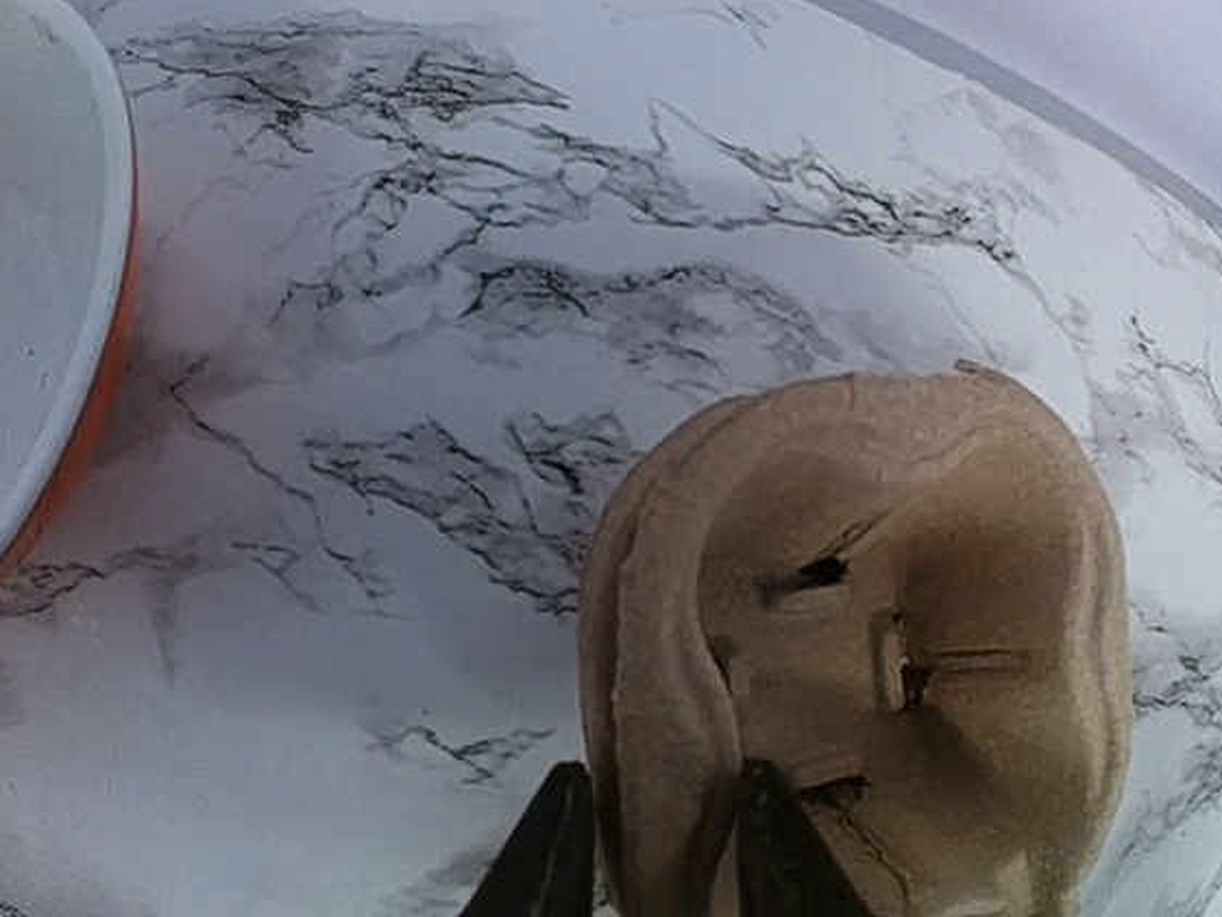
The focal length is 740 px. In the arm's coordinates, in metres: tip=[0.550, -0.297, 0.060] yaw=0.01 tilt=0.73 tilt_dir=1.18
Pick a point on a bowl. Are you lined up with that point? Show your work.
Bowl: pixel (42, 155)
Where the gripper would land if it went straight down: (665, 791)
Gap right in the picture ~ -0.105 m
Gap up in the picture ~ 0.092 m
Picture right, in the arm's axes = (cos(yaw), sin(yaw)) = (cos(0.01), sin(0.01)) = (1.000, 0.010)
Picture up, in the arm's axes = (-sin(yaw), cos(yaw)) = (-0.010, 1.000)
Move = gap right * picture right + gap up * picture up = -0.105 * (1.000, 0.010) + 0.092 * (-0.010, 1.000) = (-0.106, 0.091) m
Goal = tip + move = (0.550, -0.297) + (-0.106, 0.091) = (0.444, -0.206) m
Distance to move = sqrt((-0.106)**2 + 0.091**2) = 0.140 m
Lined up (within 0.02 m)? 0.140 >= 0.02, so no
